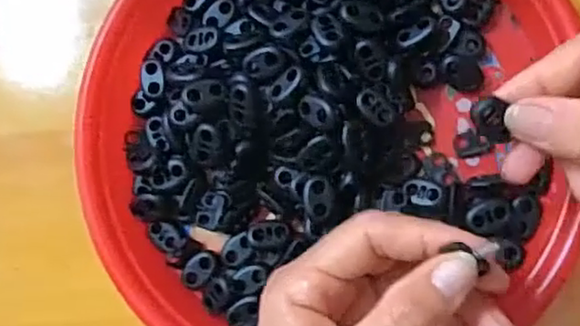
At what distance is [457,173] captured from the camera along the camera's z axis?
1.011ft

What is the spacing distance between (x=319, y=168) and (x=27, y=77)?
20.7cm

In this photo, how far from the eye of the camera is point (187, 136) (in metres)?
0.321

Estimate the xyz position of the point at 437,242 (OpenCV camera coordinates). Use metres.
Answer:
(0.054, 0.029, 0.236)

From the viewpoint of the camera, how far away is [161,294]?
320 mm

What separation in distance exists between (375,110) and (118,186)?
0.133 meters

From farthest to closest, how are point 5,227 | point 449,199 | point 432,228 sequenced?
point 5,227 > point 449,199 > point 432,228

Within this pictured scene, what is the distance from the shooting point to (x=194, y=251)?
13.11 inches

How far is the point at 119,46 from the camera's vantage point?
0.327 metres

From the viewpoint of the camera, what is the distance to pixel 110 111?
0.330 m

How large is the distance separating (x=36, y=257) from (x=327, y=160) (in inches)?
7.73

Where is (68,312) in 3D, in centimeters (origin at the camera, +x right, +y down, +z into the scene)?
(-13.0, 8.8, 40.4)

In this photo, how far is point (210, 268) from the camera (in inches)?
12.92

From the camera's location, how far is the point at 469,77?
306 mm

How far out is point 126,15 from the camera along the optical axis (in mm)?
323

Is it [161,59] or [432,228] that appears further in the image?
[161,59]

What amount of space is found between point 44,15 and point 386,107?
23.9 cm

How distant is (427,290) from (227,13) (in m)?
0.179

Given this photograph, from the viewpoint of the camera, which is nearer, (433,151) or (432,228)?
(432,228)

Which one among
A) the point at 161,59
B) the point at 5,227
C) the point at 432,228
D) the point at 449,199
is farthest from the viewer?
the point at 5,227

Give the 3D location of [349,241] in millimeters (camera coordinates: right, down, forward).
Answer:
(22, 29, 243)

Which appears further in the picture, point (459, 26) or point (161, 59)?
point (161, 59)

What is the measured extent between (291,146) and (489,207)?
9.4cm
